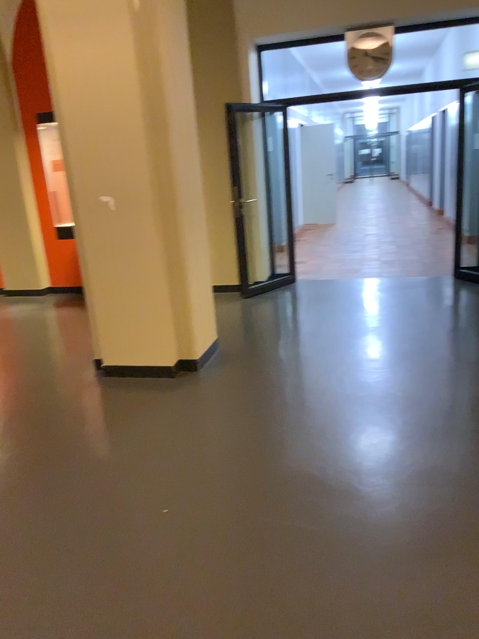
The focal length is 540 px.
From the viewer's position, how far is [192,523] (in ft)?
7.38

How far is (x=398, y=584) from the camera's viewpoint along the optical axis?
1849mm

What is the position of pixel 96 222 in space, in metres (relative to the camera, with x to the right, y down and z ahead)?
(-0.96, -0.66, 3.63)

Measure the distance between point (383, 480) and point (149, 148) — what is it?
2.43m

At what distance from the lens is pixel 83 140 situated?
3.48 metres

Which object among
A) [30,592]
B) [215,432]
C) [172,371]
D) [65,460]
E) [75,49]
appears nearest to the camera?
[30,592]

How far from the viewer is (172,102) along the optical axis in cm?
355

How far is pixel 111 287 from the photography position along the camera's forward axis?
147 inches

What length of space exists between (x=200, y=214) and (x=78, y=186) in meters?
0.85

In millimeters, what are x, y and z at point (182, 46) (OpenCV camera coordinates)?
(-381, -1826, 3598)

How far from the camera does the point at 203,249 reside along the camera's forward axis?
3.96 meters

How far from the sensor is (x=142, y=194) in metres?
3.51

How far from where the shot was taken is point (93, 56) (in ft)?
10.8

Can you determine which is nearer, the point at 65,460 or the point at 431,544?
the point at 431,544

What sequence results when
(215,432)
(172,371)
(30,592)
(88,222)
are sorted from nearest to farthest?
(30,592) → (215,432) → (88,222) → (172,371)

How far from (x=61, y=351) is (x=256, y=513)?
2904 millimetres

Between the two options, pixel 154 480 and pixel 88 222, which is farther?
pixel 88 222

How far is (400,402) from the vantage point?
10.4ft

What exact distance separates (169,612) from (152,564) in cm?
25

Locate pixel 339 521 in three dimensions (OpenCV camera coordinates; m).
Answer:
(0.41, 0.81, 2.19)

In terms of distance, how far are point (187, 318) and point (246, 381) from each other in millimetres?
624

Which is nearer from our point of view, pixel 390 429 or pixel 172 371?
pixel 390 429

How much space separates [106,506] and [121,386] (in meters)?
1.38
